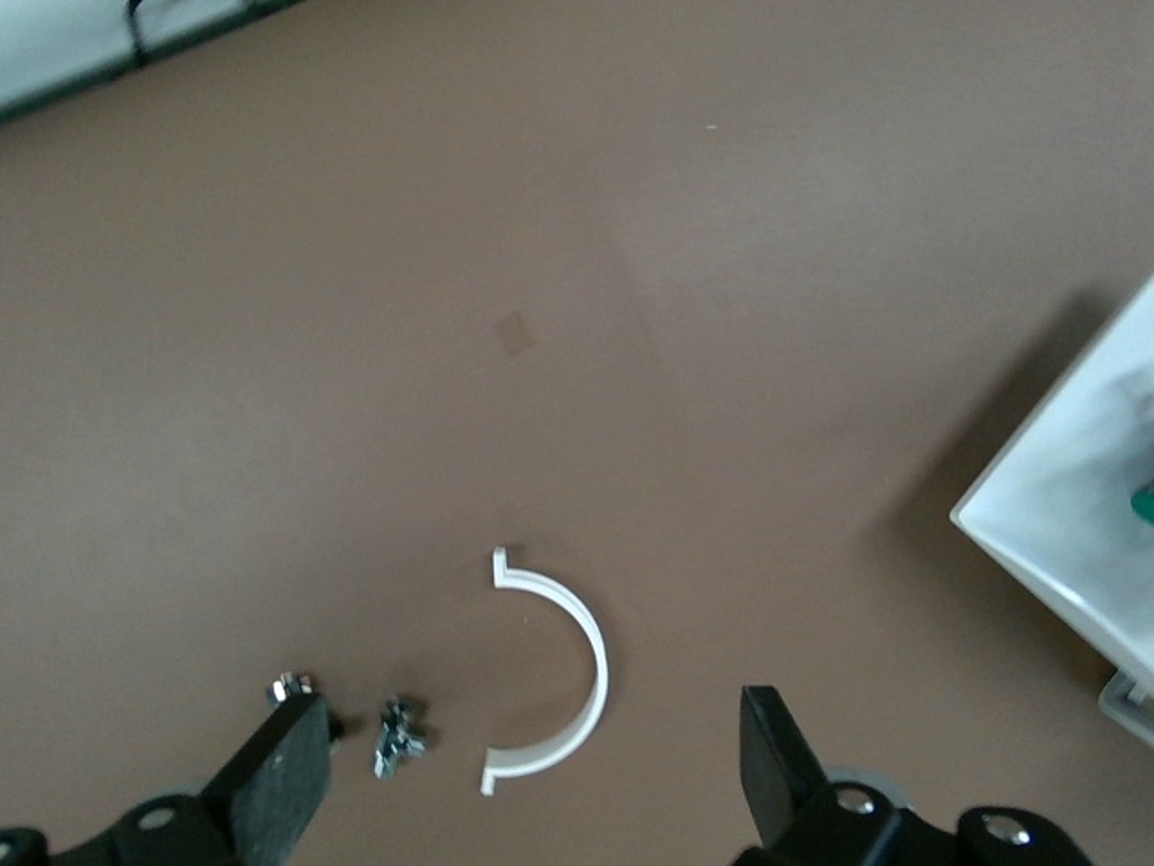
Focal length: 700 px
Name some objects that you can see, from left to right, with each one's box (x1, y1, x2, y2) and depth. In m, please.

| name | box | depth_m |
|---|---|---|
| white curved plastic handle | [481, 547, 608, 796] | 0.556 |
| white plastic bin | [952, 280, 1154, 693] | 0.558 |

